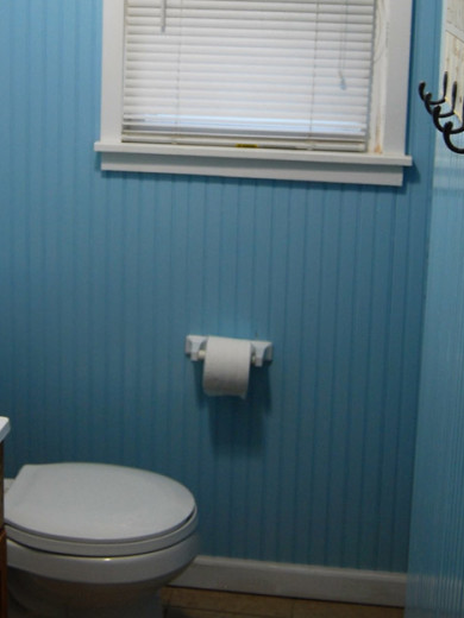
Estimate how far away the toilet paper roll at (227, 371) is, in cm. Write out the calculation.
Endpoints: (226, 337), (226, 396)
Real size ≈ 14.5 cm
Size in pixels = 396 − 337 = 59 px
Focal length ≈ 1160 px
Distance = focal length × real size ÷ size in pixels = 1160 × 14.5 ÷ 59 = 285.1 cm
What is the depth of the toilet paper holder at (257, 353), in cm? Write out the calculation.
Endpoints: (184, 347), (272, 354)
Real size ≈ 22.3 cm
Size in pixels = √((272 − 184)² + (354 − 347)²) = 88 px
Distance = focal length × real size ÷ size in pixels = 1160 × 22.3 ÷ 88 = 294.0 cm
